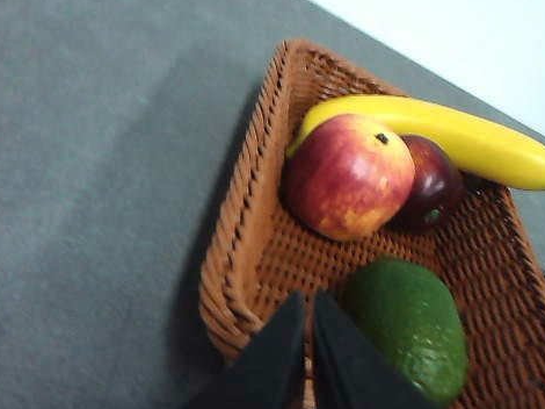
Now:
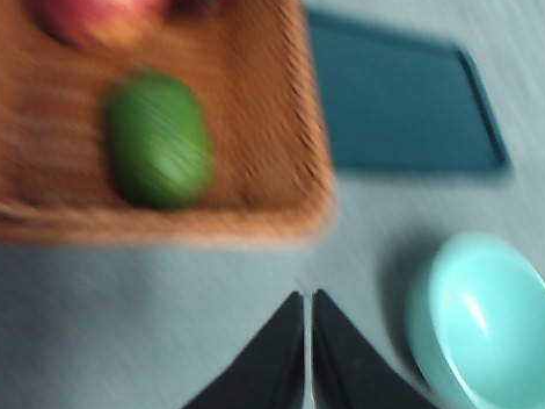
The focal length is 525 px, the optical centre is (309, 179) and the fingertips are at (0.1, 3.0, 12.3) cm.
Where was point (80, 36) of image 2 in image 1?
[327, 215]
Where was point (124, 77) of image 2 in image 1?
[349, 268]
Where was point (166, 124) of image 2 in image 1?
[426, 305]
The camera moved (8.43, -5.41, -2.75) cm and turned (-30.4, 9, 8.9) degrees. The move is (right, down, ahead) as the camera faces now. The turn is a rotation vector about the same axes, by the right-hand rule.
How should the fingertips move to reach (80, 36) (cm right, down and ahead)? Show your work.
Same point in image 1: (327, 215)
Lens distortion: small
With the camera's turn undone = (327, 215) rotated by (30.4, -9, -8.9) degrees = (222, -79)
Shift in x = 222 − 80 = 142 px
Pixels from centre = 222 − 309 = -87 px
Depth = (focal length × move right − pixels from centre × move ahead) / shift = (525 × 8.43 − (-87) × (-2.75)) / 142 = (4425.75 − 239.25) / 142 = 4186.5 / 142 = 29.5 cm
Right of the camera ≈ -12.7 cm
Down from the camera ≈ -8.0 cm
Offset = (right, down, depth) − fingertips = (-12.7, -8.0, 29.5) − (0.1, 3.0, 12.3) = (-12.8, -11.0, 17.2) cm
Would closing now pinch that exact spot? no
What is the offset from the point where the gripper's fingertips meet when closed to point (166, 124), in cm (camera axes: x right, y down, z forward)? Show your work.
Same point in image 1: (426, 305)
Lens distortion: small
With the camera's turn undone = (426, 305) rotated by (30.4, -9, -8.9) degrees = (338, 7)
Shift in x = 338 − 166 = 172 px
Pixels from centre = 338 − 309 = 29 px
Depth = (focal length × move right − pixels from centre × move ahead) / shift = (525 × 8.43 − 29 × (-2.75)) / 172 = (4425.75 − (-79.75)) / 172 = 4505.5 / 172 = 26.2 cm
Right of the camera = (x − centre x) × depth / focal length = (166 − 309) × 26.2 / 525 = -7.1 cm
Down from the camera = (y − centre y) × depth / focal length = (124 − 179) × 26.2 / 525 = -2.7 cm
Offset = (right, down, depth) − fingertips = (-7.1, -2.7, 26.2) − (0.1, 3.0, 12.3) = (-7.2, -5.7, 13.9) cm
Would closing now pinch that exact spot? no
